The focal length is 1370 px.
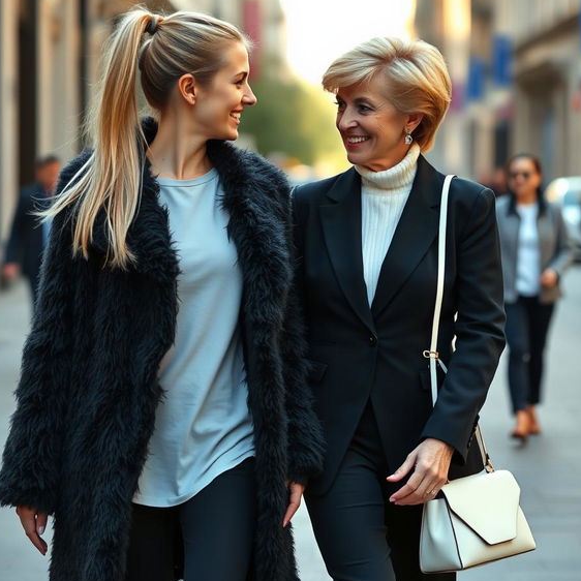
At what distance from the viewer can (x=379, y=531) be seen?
3.29m

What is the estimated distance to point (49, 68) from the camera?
24.8 m

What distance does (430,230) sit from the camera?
3.45 meters

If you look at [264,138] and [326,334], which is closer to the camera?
[326,334]

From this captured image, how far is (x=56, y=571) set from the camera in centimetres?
335

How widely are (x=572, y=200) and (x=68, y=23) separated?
10.4 meters

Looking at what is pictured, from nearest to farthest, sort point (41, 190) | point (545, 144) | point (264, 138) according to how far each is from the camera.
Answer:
point (41, 190) < point (545, 144) < point (264, 138)

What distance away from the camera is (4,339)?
14.2m

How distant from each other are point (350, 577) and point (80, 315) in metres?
0.88

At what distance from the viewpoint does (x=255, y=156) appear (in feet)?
11.4

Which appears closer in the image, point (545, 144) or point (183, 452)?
point (183, 452)

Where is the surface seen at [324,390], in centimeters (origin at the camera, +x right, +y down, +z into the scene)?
(8, 25, 344)

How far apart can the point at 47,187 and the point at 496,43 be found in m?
39.7

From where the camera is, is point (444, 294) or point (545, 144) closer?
point (444, 294)

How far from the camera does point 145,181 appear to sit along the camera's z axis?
3268 mm

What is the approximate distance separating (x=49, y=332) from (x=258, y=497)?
24.7 inches

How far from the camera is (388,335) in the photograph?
3.41 m

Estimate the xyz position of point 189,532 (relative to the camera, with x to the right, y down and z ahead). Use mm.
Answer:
(-231, 556, 3154)

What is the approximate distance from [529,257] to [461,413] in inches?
229

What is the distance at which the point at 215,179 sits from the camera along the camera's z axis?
3.39 m

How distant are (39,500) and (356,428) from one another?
30.9 inches

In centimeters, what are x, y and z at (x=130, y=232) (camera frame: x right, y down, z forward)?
(-37, -14, 321)

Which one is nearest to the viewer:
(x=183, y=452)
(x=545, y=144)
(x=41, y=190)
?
(x=183, y=452)
